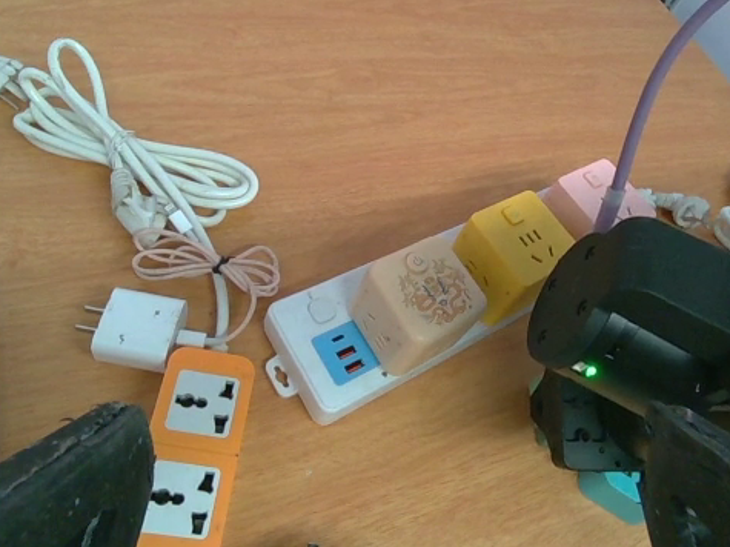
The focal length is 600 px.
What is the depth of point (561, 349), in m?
0.224
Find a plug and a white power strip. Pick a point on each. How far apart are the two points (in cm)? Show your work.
Plug: at (137, 334), depth ≈ 34.1 cm
White power strip: at (297, 318), depth ≈ 37.3 cm
Gap in the image plane ≈ 8.6 cm
Depth gap = 37.3 − 34.1 = 3.2 cm
Total distance = √(gap in the image plane² + depth gap²) = √(8.6² + 3.2²) = 9.2 cm
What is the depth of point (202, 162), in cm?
43.4
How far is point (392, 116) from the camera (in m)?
0.544
